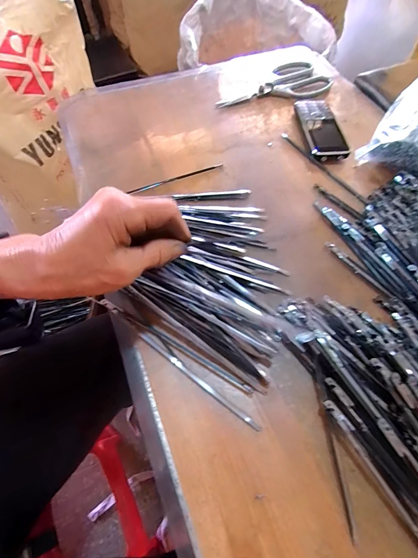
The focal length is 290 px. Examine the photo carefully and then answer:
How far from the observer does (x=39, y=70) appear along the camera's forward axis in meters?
0.610

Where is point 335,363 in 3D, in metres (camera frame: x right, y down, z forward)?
(0.108, 0.072, 0.251)

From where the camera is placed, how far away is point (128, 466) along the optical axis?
739mm

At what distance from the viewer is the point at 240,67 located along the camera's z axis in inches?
20.76

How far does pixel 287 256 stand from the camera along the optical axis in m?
0.335

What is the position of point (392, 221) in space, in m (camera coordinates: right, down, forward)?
(0.202, -0.064, 0.325)

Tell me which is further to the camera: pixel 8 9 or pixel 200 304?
pixel 8 9

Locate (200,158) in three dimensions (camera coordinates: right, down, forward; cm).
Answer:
(-1.2, -16.8, 41.3)

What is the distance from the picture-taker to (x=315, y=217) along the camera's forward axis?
36.6 centimetres

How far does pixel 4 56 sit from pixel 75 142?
1.049ft

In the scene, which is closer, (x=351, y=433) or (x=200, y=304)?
(x=351, y=433)

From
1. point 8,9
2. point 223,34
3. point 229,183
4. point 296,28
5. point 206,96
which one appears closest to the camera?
point 229,183

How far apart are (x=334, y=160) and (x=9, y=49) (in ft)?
2.070

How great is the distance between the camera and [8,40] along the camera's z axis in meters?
0.551

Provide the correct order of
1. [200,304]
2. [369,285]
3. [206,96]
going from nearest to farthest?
1. [200,304]
2. [369,285]
3. [206,96]

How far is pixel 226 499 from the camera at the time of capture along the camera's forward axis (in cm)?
22.8

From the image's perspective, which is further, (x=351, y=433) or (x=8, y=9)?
(x=8, y=9)

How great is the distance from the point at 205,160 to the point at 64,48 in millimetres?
543

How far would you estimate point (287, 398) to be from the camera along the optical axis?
26.3cm

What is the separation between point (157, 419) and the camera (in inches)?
10.02

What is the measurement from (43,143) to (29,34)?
20.0 cm

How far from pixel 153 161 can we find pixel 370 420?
383 mm

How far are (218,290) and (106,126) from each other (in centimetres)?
32.3
